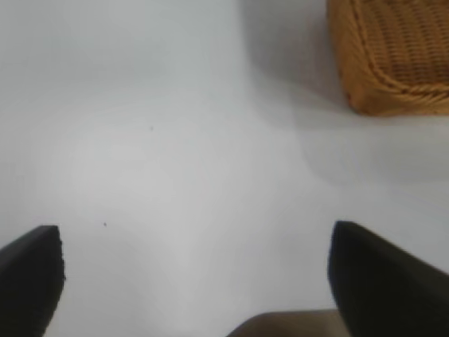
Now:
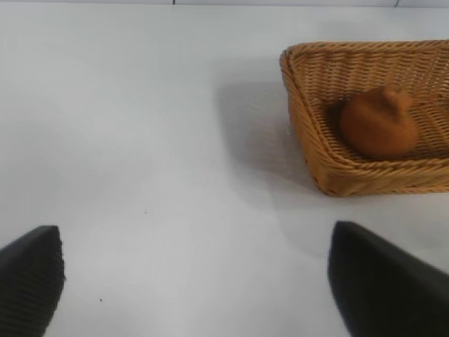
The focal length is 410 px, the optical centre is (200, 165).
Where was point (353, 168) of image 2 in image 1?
[399, 92]
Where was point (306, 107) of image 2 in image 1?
[353, 5]
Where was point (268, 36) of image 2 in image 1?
out of view
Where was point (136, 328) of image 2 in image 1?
[141, 253]
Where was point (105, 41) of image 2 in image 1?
out of view
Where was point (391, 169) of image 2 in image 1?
[445, 95]
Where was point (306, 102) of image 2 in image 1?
out of view
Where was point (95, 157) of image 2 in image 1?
[95, 55]
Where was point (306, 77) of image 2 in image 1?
out of view
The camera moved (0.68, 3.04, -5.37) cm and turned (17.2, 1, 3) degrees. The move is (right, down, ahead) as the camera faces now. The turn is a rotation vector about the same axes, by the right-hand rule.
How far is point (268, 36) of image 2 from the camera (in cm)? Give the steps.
Match in image 1: out of view, so can't triangulate
Depth by eye ≈ 64.0 cm
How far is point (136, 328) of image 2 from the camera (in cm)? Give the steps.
Match in image 1: (141, 253)
Lens distortion: small
Corrected for the turn = (141, 253) rotated by (-17.2, -1, -3) degrees = (135, 399)
Shift in y = 399 - 328 = 71 px
Pixels from centre = 399 - 165 = 234 px
Depth = (focal length × move down - pixels from centre × move ahead) / shift = (410 × 3.04 - 234 × (-5.37)) / 71 = (1246.4 - (-1256.58)) / 71 = 2502.98 / 71 = 35.3 cm
